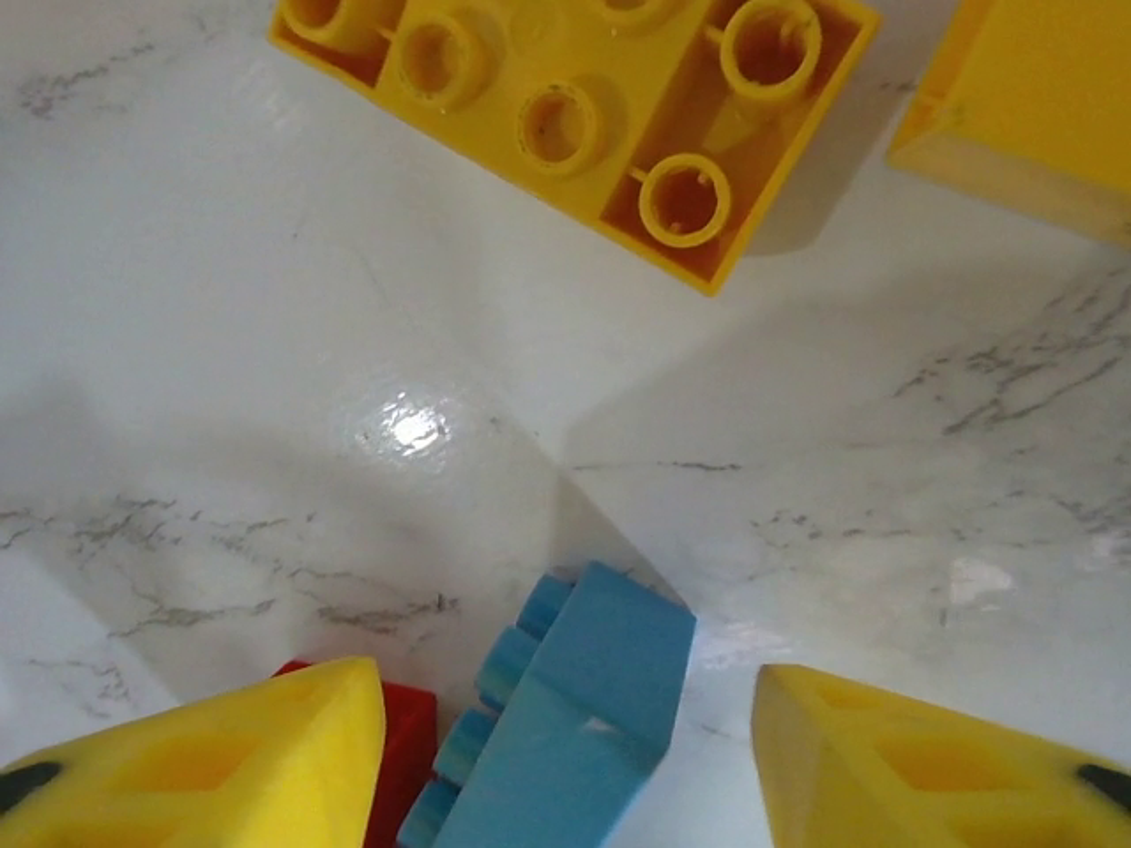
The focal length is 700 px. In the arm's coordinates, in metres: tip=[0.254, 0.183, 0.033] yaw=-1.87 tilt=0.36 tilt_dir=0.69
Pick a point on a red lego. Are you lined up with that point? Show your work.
Red lego: at (403, 739)
Spot straight below the gripper: (569, 698)
Gap right in the image: about -0.033 m
Gap up in the image: about -0.021 m
Image right, in the arm's axes = (cos(yaw), sin(yaw)) = (cos(-1.87), sin(-1.87)) = (-0.295, -0.956)
Image up, in the arm's axes = (-sin(yaw), cos(yaw)) = (0.956, -0.295)
Move = gap right * image right + gap up * image up = -0.033 * (-0.295, -0.956) + (-0.021) * (0.956, -0.295) = (-0.010, 0.038) m
Target = tip + move = (0.254, 0.183) + (-0.010, 0.038) = (0.244, 0.221) m
Distance to move = sqrt((-0.010)^2 + 0.038^2) = 0.039 m
Lined up (within 0.02 m)? 0.039 >= 0.02, so no
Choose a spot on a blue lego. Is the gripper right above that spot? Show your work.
Blue lego: at (592, 698)
Spot straight below the gripper: (569, 698)
Gap right in the image: about 0.005 m
Gap up in the image: about 0.007 m
Image right, in the arm's axes = (cos(yaw), sin(yaw)) = (cos(-1.87), sin(-1.87)) = (-0.295, -0.956)
Image up, in the arm's axes = (-sin(yaw), cos(yaw)) = (0.956, -0.295)
Move = gap right * image right + gap up * image up = 0.005 * (-0.295, -0.956) + 0.007 * (0.956, -0.295) = (0.005, -0.007) m
Target = tip + move = (0.254, 0.183) + (0.005, -0.007) = (0.259, 0.176) m
Distance to move = sqrt(0.005^2 + (-0.007)^2) = 0.009 m
Lined up (within 0.02 m)? 0.009 < 0.02, so yes
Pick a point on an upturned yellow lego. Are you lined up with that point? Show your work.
Upturned yellow lego: at (584, 98)
Spot straight below the gripper: (569, 698)
Gap right in the image: about 0.002 m
Gap up in the image: about 0.074 m
Image right, in the arm's axes = (cos(yaw), sin(yaw)) = (cos(-1.87), sin(-1.87)) = (-0.295, -0.956)
Image up, in the arm's axes = (-sin(yaw), cos(yaw)) = (0.956, -0.295)
Move = gap right * image right + gap up * image up = 0.002 * (-0.295, -0.956) + 0.074 * (0.956, -0.295) = (0.070, -0.024) m
Target = tip + move = (0.254, 0.183) + (0.070, -0.024) = (0.324, 0.159) m
Distance to move = sqrt(0.070^2 + (-0.024)^2) = 0.074 m
Lined up (within 0.02 m)? 0.074 >= 0.02, so no
